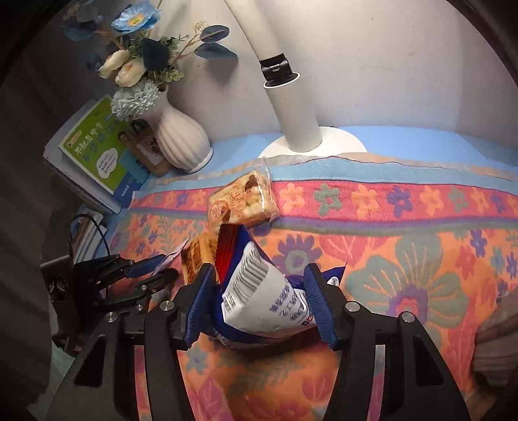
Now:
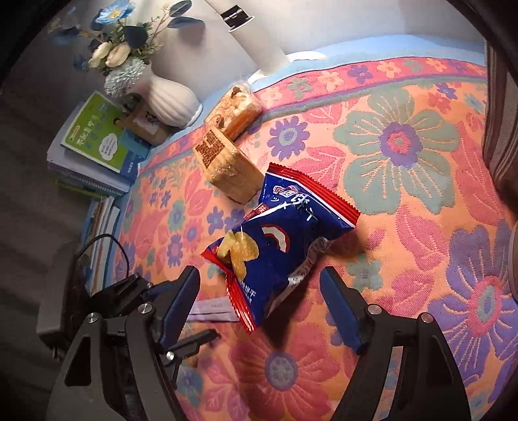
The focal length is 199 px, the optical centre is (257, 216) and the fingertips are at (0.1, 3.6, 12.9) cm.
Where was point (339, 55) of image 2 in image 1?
[384, 163]
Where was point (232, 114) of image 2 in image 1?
[242, 212]
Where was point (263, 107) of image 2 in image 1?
[278, 213]
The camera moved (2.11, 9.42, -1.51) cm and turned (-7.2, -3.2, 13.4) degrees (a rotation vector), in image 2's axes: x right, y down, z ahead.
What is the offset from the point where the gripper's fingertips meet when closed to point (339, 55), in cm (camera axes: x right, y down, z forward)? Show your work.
In image 1: (384, 163)
Lens distortion: too large to triangulate
Estimated depth ≈ 17.1 cm
Right of the camera ≈ 10.2 cm
Down from the camera ≈ -20.1 cm
Offset = (right, down, depth) − fingertips = (10.2, -20.1, 17.1) − (0.1, 3.6, 12.9) = (10.1, -23.7, 4.2) cm
Is that point where the fingertips would close? no
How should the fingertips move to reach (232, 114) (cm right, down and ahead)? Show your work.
In image 1: (242, 212)
Lens distortion: too large to triangulate
Estimated depth ≈ 20.9 cm
Right of the camera ≈ -2.8 cm
Down from the camera ≈ -11.9 cm
Offset = (right, down, depth) − fingertips = (-2.8, -11.9, 20.9) − (0.1, 3.6, 12.9) = (-2.9, -15.5, 8.0) cm
Is that point where the fingertips would close? no
